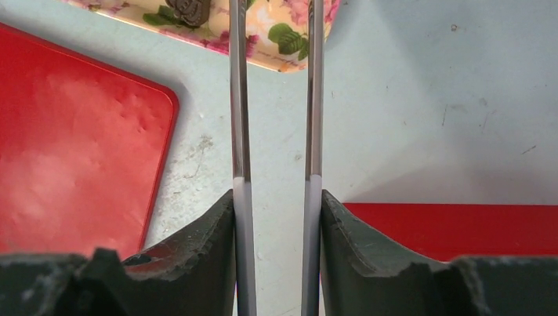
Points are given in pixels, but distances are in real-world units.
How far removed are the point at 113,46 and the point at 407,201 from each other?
9.67 inches

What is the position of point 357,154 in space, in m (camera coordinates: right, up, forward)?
(0.058, 0.003, 0.250)

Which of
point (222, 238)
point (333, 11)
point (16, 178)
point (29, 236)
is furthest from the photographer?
point (29, 236)

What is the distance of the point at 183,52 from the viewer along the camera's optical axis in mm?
234

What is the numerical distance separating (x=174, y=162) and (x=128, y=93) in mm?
61

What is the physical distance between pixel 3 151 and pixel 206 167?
16.9 centimetres

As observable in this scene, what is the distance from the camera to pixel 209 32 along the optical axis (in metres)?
0.222

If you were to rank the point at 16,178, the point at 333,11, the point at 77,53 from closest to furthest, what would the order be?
the point at 333,11
the point at 77,53
the point at 16,178

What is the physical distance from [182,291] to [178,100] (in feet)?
0.650

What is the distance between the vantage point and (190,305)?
0.071 m

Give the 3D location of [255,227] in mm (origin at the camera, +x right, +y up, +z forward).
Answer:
(-20, -58, 282)

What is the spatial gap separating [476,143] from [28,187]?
35.8 centimetres

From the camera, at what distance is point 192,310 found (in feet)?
0.240

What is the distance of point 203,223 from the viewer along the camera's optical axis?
0.103m

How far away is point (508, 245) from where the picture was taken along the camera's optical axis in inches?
8.30

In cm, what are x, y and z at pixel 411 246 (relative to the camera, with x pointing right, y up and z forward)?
(8.4, -5.6, 21.3)

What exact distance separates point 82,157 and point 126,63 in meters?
0.087

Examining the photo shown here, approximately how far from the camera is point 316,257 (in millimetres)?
123

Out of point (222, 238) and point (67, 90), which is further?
point (67, 90)

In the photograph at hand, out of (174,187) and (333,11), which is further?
(174,187)

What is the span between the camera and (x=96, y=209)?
285 mm

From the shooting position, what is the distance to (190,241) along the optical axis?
0.089 m
